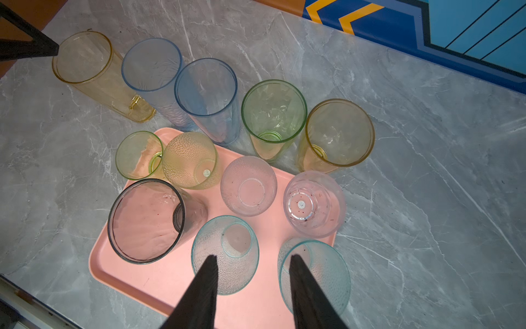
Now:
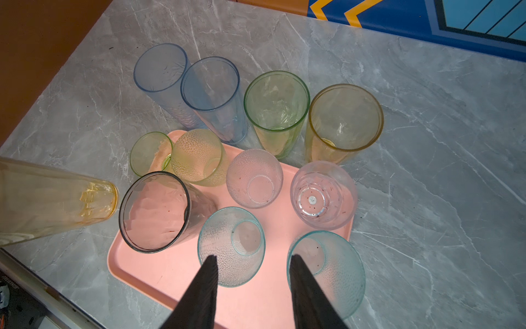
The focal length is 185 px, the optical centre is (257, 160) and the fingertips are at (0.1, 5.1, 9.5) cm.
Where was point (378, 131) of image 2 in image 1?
[369, 148]
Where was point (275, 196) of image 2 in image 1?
[268, 204]
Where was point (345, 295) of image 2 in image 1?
[331, 298]
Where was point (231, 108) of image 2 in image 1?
[227, 113]
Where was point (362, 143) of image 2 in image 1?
[354, 158]
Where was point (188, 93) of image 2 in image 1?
[182, 95]
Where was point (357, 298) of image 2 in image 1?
[343, 302]
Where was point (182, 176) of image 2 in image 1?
[173, 180]
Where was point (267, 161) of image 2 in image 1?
[260, 167]
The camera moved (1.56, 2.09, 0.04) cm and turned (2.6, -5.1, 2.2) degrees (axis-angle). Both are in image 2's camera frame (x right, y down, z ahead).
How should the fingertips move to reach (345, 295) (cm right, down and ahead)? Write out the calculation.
In image 1: (331, 298)
Lens distortion: small, but non-square pixels can throw off triangulation
Depth by eye ≈ 18.9 cm
Right of the camera ≈ 9.1 cm
Down from the camera ≈ 12.9 cm
From the fingertips = (right, down, depth) - fingertips = (9.1, 12.9, 18.9) - (0.1, 5.1, 9.5) = (9.0, 7.8, 9.4) cm
Between the fingers? no
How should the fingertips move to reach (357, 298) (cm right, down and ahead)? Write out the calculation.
In image 1: (343, 302)
Lens distortion: small
Corrected for the turn = (343, 302) rotated by (-2.6, 5.1, -2.2) degrees = (374, 319)
Parallax in y = 319 - 298 = 21 px
Pixels from centre = 319 - 160 = 159 px
Depth = (focal length · move down - pixels from centre · move ahead) / parallax = (185 · 2.09 - 159 · 0.04) / 21 = (386.65 - 6.36) / 21 = 380.29 / 21 = 18.1 cm
Right of the camera ≈ 9.9 cm
Down from the camera ≈ 12.6 cm
From the fingertips = (right, down, depth) - fingertips = (9.9, 12.6, 18.1) - (0.1, 5.1, 9.5) = (9.8, 7.5, 8.6) cm
Between the fingers? no
